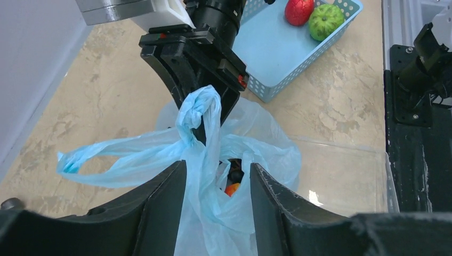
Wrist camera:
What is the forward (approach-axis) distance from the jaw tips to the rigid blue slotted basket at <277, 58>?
38.8 centimeters.
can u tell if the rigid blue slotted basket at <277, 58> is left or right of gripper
Right.
